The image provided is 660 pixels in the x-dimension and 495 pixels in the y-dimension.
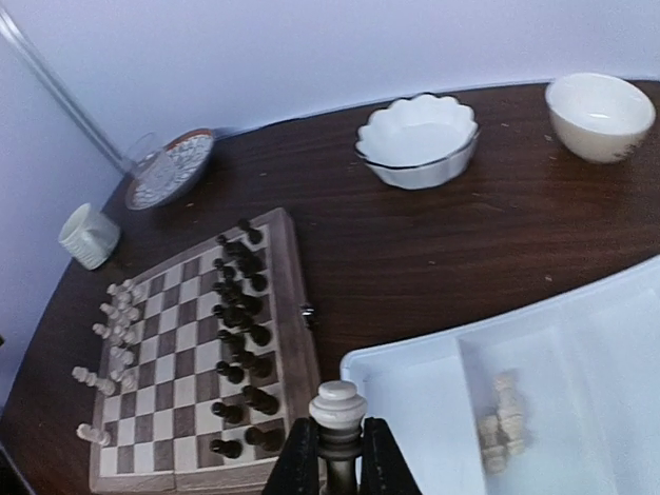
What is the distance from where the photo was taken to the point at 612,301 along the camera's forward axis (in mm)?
213

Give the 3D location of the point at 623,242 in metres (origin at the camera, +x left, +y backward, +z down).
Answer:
(-0.262, -0.245, -0.004)

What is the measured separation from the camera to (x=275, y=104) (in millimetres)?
605

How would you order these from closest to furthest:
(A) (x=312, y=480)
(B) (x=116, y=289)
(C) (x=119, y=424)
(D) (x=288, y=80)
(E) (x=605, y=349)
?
(A) (x=312, y=480) < (E) (x=605, y=349) < (C) (x=119, y=424) < (B) (x=116, y=289) < (D) (x=288, y=80)

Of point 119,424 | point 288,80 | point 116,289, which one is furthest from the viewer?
point 288,80

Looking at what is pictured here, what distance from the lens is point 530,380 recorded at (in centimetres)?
21.9

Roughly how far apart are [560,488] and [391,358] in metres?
0.159

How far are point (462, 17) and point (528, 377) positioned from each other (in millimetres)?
454

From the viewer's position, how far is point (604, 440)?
0.169m

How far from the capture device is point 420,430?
0.231 metres

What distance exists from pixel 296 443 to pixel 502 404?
19.2cm

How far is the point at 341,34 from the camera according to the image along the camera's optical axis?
47.0 cm

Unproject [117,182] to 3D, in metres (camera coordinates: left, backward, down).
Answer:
(0.572, -0.836, -0.173)

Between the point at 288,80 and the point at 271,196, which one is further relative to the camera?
the point at 288,80

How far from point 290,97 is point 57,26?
1.828 ft

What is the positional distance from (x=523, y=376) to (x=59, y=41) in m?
0.967

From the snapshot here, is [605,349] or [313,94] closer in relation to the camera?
[605,349]

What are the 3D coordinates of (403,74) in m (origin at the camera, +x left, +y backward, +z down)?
(-0.113, -0.502, -0.269)

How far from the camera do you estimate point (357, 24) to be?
45.1 centimetres

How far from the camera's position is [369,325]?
305 millimetres

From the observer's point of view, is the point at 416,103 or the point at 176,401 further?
the point at 416,103

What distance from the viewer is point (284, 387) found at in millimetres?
272

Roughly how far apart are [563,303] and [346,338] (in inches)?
7.10
